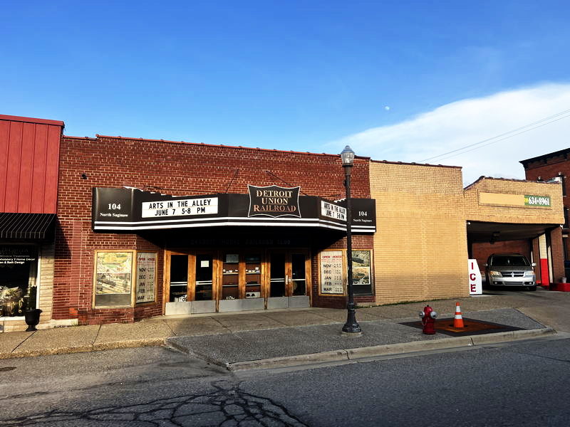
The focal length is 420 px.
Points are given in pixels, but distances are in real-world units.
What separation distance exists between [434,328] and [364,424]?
268 inches

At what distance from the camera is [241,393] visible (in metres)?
6.14

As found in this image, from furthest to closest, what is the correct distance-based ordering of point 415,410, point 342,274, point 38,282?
point 342,274
point 38,282
point 415,410

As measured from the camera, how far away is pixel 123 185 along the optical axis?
12.9 metres

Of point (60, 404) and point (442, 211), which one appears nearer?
point (60, 404)

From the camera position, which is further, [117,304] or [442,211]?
[442,211]

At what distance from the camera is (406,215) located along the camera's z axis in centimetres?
1623

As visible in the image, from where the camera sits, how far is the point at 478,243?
40.1 metres

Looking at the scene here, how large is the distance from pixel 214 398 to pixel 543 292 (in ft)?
59.5

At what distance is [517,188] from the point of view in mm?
19156

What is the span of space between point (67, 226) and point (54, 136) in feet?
8.82

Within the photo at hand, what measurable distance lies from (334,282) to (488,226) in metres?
9.94

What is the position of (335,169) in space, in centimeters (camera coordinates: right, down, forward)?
(186, -162, 1547)

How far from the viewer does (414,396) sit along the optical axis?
18.9 feet

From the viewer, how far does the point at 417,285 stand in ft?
53.0

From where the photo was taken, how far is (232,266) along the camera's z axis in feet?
47.7

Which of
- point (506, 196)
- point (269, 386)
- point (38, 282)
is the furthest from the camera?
point (506, 196)

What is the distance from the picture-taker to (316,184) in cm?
1510

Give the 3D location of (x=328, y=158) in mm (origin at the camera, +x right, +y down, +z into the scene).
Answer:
(1589, -2035, 15422)

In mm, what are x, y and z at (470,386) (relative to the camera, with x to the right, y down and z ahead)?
(2767, 2576, 6238)

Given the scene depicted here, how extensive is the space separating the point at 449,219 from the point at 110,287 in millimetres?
12836

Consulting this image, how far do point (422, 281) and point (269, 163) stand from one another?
24.7ft

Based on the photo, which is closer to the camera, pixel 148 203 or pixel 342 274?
pixel 148 203
